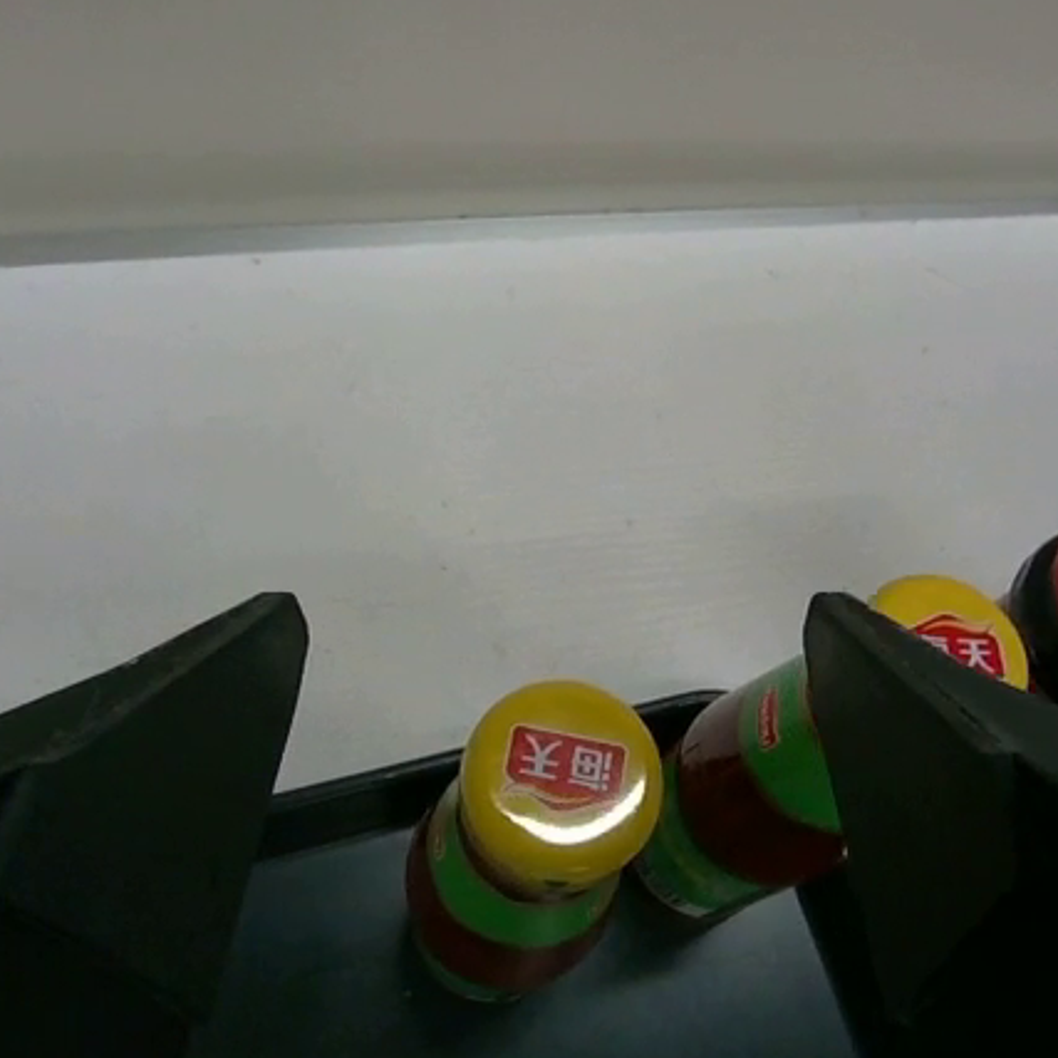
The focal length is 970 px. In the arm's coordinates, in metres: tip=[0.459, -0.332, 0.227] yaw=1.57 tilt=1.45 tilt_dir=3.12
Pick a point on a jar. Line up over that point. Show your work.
Jar: pixel (519, 856)
Where the gripper would land: (534, 663)
Gap right in the image ≈ -0.002 m
Gap up in the image ≈ -0.032 m
Image right, in the arm's axes = (cos(yaw), sin(yaw)) = (cos(1.57), sin(1.57)) = (0.001, 1.000)
Image up, in the arm's axes = (-sin(yaw), cos(yaw)) = (-1.000, 0.001)
Move = gap right × image right + gap up × image up = -0.002 × (0.001, 1.000) + (-0.032) × (-1.000, 0.001) = (0.032, -0.002) m
Goal = tip + move = (0.459, -0.332) + (0.032, -0.002) = (0.491, -0.334) m
Distance to move = √(0.032² + (-0.002)²) = 0.032 m
Already lined up (within 0.02 m)? 0.032 ≥ 0.02, so no
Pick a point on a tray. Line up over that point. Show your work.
Tray: pixel (333, 1004)
Where the gripper would land: (534, 663)
Gap right in the image ≈ -0.037 m
Gap up in the image ≈ -0.036 m
Image right, in the arm's axes = (cos(yaw), sin(yaw)) = (cos(1.57), sin(1.57)) = (0.001, 1.000)
Image up, in the arm's axes = (-sin(yaw), cos(yaw)) = (-1.000, 0.001)
Move = gap right × image right + gap up × image up = -0.037 × (0.001, 1.000) + (-0.036) × (-1.000, 0.001) = (0.036, -0.037) m
Goal = tip + move = (0.459, -0.332) + (0.036, -0.037) = (0.495, -0.369) m
Distance to move = √(0.036² + (-0.037)²) = 0.052 m
Already lined up (within 0.02 m)? 0.052 ≥ 0.02, so no
